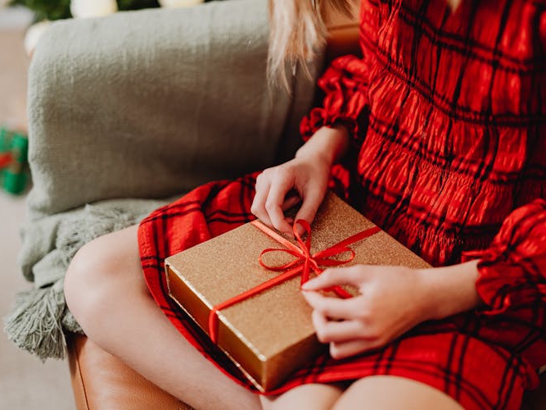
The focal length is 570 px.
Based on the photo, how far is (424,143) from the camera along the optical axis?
66cm

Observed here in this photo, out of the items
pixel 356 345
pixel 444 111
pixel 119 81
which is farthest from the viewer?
pixel 119 81

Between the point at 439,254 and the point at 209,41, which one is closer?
the point at 439,254

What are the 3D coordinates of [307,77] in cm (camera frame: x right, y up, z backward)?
(5, 20, -88)

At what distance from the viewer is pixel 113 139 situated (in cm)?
87

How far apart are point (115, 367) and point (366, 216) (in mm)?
371

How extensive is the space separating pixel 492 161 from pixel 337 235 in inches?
7.3

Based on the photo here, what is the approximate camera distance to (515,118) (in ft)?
1.89

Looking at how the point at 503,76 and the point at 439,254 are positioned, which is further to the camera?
the point at 439,254

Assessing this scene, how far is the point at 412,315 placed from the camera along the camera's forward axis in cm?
54

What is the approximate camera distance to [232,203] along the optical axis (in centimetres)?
73

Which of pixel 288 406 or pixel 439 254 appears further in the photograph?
pixel 439 254

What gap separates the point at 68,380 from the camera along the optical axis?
107cm

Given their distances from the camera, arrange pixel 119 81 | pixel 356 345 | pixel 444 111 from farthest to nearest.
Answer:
pixel 119 81
pixel 444 111
pixel 356 345

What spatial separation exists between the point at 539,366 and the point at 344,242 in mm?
246

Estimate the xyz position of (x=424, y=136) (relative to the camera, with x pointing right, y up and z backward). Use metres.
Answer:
(0.18, 0.08, -0.66)

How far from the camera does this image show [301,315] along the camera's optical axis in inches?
21.1

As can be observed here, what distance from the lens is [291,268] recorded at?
1.92 ft

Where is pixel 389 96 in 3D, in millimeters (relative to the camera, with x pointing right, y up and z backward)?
(141, 132, -684)

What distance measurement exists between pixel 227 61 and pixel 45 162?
0.31 meters

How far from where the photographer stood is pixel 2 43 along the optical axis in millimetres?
2155

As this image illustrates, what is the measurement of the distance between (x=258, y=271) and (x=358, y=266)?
0.34ft

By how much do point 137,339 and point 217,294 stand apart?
0.15 meters
